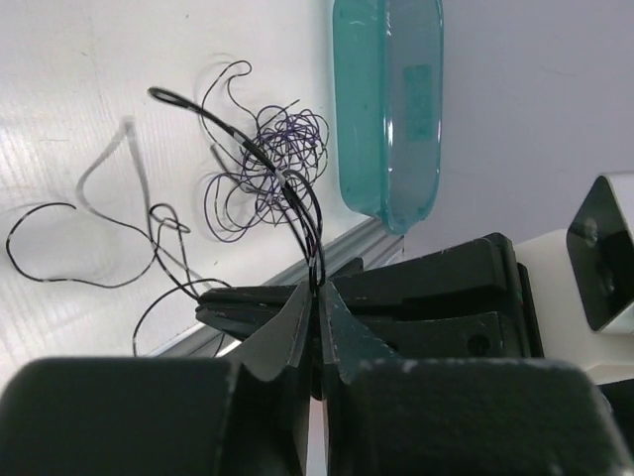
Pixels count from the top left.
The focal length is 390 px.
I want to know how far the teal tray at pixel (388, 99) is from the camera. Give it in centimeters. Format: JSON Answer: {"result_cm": 48}
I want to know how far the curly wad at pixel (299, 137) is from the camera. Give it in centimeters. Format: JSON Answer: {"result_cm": 45}
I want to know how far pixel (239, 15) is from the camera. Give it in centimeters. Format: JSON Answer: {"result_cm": 36}
